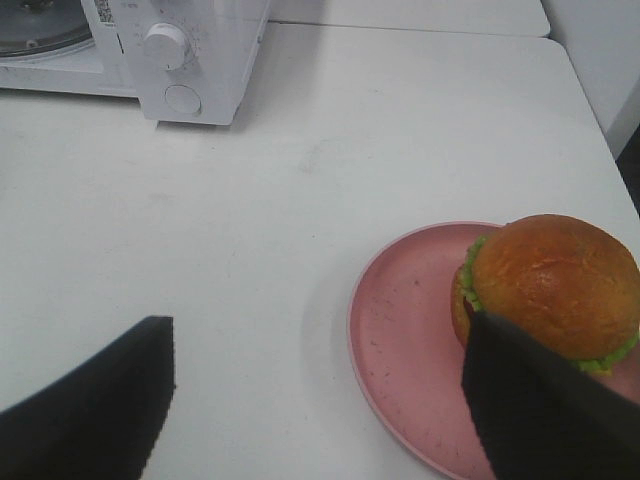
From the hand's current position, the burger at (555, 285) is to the right.
